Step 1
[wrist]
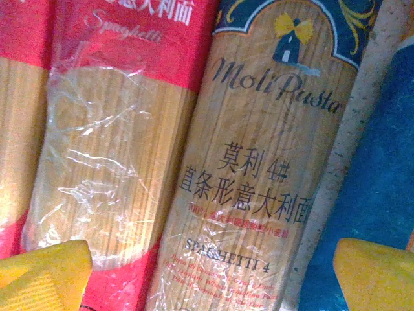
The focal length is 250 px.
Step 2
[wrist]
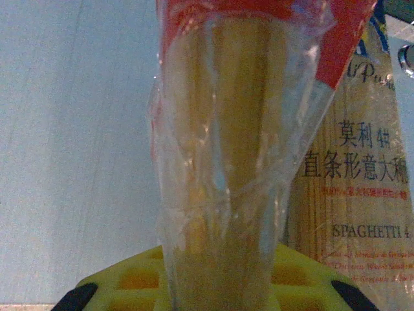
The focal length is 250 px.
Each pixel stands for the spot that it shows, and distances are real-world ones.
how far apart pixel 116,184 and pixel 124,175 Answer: 6 millimeters
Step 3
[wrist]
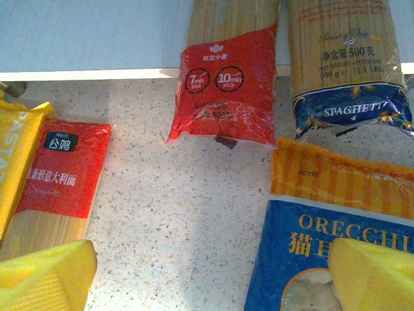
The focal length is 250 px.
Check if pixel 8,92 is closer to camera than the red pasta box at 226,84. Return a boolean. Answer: false
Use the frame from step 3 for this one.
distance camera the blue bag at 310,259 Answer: 190 millimeters
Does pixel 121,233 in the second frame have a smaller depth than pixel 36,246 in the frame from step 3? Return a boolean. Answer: true
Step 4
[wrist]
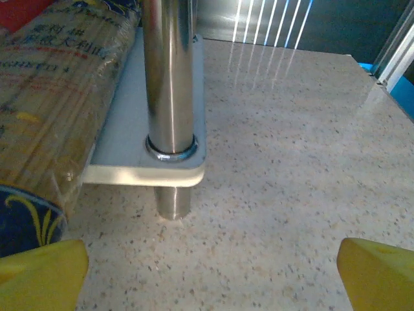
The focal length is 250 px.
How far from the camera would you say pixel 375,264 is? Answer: 74 millimeters
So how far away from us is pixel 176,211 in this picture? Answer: 183 millimeters
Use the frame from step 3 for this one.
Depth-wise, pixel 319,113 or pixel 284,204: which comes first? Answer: pixel 319,113
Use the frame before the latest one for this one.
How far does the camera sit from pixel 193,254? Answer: 247 millimeters
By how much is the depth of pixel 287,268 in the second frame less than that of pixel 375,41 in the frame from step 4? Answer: 368 millimeters
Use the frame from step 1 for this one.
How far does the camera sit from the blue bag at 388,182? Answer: 118 millimeters
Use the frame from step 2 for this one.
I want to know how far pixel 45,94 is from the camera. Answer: 131 millimeters
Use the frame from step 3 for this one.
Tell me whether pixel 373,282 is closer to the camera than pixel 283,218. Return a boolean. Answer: true
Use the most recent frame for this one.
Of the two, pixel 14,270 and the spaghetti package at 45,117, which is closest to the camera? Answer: pixel 14,270
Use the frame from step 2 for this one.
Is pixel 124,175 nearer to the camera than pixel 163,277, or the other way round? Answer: pixel 163,277
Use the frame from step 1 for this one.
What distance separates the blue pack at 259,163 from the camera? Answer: 123 millimeters
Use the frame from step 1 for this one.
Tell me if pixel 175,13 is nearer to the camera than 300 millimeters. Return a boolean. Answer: true
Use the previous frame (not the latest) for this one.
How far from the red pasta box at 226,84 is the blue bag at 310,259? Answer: 145 millimeters
